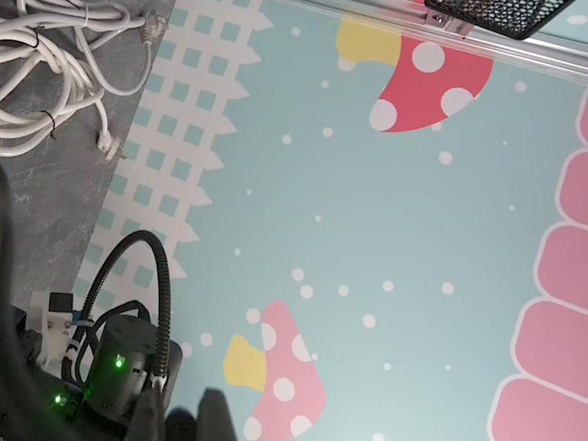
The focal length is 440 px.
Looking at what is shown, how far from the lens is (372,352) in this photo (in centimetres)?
71.5

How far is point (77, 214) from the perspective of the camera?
1.880 feet

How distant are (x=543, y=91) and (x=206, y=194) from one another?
0.52 meters

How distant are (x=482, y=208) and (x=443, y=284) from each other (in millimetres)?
120

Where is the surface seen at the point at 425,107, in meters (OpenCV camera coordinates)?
(0.193, -0.169, 0.740)

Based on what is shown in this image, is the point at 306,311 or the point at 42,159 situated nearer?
the point at 42,159

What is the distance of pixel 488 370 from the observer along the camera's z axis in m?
0.72

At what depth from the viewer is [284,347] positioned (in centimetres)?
71.1

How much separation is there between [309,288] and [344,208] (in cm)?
12.9

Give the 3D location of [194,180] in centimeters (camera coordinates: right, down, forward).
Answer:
(-16.9, -6.3, 71.9)

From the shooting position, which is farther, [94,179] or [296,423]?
[296,423]

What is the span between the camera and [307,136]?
73.0 centimetres

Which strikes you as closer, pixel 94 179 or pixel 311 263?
pixel 94 179

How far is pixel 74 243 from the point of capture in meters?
0.59

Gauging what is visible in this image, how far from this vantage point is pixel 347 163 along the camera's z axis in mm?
730

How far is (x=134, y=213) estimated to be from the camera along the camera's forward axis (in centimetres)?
71.2

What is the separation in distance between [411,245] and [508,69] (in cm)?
29.0

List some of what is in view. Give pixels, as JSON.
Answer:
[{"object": "black cable", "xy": [2, 214]}]
